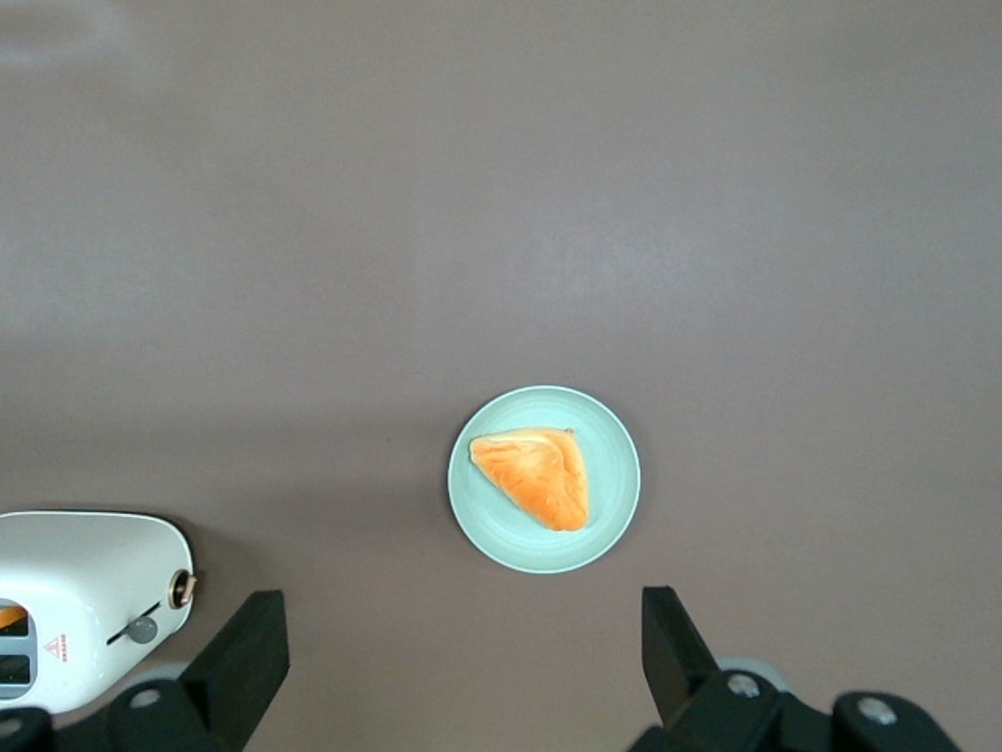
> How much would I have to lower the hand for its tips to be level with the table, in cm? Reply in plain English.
The tips are 49.0 centimetres up.
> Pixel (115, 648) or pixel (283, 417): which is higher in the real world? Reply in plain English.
It's pixel (115, 648).
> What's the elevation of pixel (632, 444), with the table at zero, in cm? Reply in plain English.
It's 1.7 centimetres up.
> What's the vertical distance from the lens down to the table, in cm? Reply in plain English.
The camera is at 64.1 centimetres.
